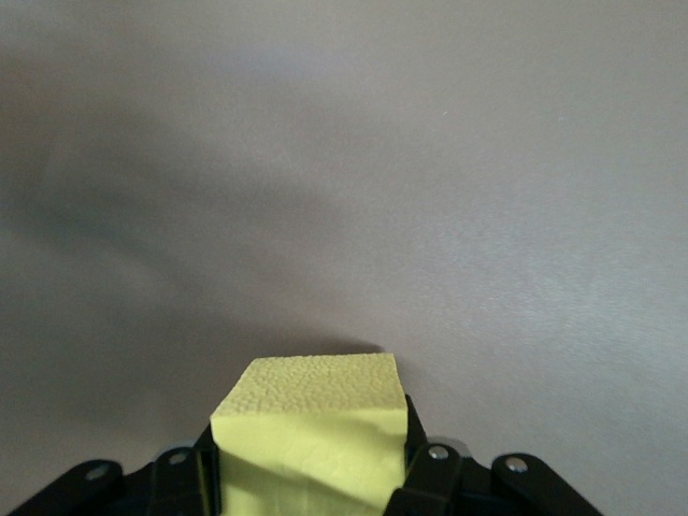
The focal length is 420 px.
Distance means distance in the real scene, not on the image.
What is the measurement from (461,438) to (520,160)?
0.126 m

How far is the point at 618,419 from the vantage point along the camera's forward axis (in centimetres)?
18.5

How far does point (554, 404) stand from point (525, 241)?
0.075 meters

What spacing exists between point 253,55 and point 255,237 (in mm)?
80

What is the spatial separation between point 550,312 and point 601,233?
0.041 m

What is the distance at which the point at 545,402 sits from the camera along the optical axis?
185 mm

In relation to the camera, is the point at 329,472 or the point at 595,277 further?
the point at 595,277

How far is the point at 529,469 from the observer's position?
102 millimetres

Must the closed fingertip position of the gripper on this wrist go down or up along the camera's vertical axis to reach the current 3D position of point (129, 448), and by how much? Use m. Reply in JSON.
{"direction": "down", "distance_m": 0.027}

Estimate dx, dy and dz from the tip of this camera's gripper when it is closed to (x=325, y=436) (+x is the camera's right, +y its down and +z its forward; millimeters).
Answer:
(5, -8, -42)

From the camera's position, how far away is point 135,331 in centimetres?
18.7

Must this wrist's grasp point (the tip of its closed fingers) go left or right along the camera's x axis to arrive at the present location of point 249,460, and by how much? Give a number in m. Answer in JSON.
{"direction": "left", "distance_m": 0.018}

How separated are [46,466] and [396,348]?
0.560ft

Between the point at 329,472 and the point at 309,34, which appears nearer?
the point at 329,472

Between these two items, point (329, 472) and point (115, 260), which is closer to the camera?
point (329, 472)

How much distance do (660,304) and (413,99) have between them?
142mm

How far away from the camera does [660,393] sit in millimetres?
184

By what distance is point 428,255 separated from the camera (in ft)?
0.603

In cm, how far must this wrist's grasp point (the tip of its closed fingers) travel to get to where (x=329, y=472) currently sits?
4.3

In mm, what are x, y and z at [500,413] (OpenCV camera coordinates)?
(69, 69, 186)

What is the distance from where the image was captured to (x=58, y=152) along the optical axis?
0.185m

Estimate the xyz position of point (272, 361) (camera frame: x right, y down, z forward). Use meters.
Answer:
(-0.031, 0.043, 0.174)

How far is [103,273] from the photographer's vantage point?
0.613 feet

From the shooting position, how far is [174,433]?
0.621 feet

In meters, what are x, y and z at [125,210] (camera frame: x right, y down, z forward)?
(-0.099, -0.022, 0.186)
